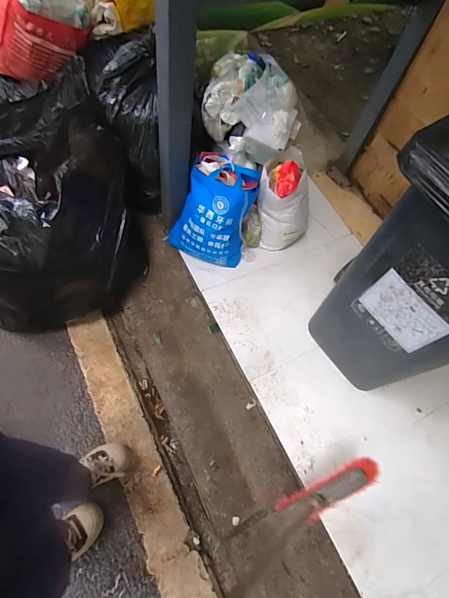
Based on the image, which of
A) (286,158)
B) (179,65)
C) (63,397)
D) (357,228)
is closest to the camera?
(179,65)

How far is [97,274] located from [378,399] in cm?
114.5

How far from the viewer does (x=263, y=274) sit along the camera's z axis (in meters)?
1.586

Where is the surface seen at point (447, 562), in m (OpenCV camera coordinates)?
(0.730, 0.864, 1.156)

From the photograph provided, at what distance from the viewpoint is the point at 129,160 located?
147.1cm

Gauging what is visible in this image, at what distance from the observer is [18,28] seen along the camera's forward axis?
172.9 centimetres

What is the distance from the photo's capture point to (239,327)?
1433 millimetres

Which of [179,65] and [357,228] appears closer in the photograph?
[179,65]

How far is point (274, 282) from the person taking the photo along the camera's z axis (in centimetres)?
156.4

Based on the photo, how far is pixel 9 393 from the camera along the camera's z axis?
136.8 cm

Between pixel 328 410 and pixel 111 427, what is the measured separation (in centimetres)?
81.5

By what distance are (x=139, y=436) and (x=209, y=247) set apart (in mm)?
778

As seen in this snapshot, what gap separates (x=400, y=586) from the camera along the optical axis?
1.102 metres

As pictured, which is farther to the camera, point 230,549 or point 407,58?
point 407,58

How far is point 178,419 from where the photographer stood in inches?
52.19

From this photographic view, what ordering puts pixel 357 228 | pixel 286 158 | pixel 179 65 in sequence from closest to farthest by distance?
pixel 179 65 < pixel 286 158 < pixel 357 228

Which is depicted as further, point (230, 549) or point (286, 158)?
point (286, 158)

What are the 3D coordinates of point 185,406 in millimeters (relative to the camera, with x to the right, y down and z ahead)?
(-147, 404, 1333)

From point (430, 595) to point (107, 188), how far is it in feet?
5.536

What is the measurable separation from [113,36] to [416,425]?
2.356m

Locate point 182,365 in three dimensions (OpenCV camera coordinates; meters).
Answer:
(-0.164, 0.263, 1.392)

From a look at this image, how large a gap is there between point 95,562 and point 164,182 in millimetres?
1372

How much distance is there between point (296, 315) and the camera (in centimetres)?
148.7
